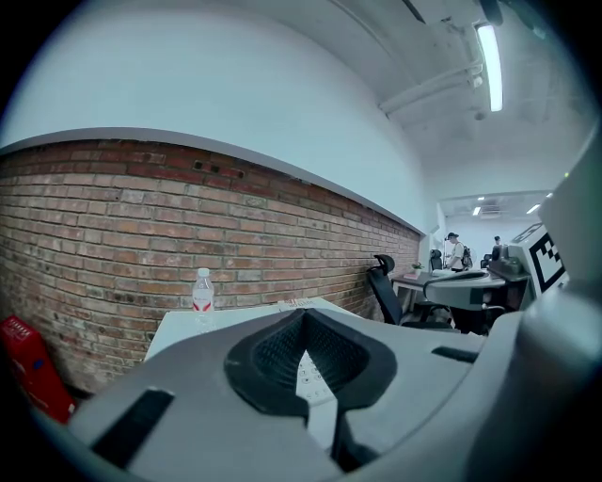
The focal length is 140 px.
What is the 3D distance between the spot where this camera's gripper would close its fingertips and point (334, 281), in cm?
89.2

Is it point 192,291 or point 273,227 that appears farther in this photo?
point 273,227

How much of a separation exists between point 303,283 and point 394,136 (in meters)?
2.071

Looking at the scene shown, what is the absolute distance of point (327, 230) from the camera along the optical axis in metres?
0.905

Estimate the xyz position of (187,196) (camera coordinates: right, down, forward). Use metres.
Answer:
(-0.477, -0.184, 0.481)

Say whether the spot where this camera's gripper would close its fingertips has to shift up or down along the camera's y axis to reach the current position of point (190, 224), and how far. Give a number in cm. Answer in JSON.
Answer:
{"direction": "up", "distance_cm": 11.9}

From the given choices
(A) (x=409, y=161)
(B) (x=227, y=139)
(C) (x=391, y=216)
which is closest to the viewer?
(B) (x=227, y=139)

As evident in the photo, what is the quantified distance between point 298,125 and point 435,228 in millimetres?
3008

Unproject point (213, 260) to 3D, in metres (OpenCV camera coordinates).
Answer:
(-0.382, 0.084, 0.544)

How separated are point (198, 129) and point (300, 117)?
0.505 meters

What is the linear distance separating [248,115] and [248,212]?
435 mm

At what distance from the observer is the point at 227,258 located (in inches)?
22.79

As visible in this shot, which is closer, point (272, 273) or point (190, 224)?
point (190, 224)

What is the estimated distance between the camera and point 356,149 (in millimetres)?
883

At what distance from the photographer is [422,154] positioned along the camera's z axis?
2.207 m

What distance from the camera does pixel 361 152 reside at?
0.916 meters

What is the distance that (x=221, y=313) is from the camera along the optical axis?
522 millimetres

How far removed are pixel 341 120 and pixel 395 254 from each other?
1.531 meters

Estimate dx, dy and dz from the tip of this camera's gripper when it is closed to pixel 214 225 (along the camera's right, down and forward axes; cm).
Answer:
(-38.3, -11.8, 43.9)

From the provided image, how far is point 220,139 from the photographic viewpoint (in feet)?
1.378

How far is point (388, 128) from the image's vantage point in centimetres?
129.6

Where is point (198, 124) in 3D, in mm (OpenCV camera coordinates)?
(-386, -428, 364)

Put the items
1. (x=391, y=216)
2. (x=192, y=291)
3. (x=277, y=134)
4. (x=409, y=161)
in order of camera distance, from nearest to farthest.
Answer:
(x=192, y=291) → (x=277, y=134) → (x=391, y=216) → (x=409, y=161)

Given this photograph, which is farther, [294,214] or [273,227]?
[294,214]

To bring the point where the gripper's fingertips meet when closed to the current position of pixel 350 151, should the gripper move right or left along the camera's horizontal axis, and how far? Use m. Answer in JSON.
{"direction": "right", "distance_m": 0.311}

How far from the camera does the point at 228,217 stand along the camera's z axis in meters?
0.580

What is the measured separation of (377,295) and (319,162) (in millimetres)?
902
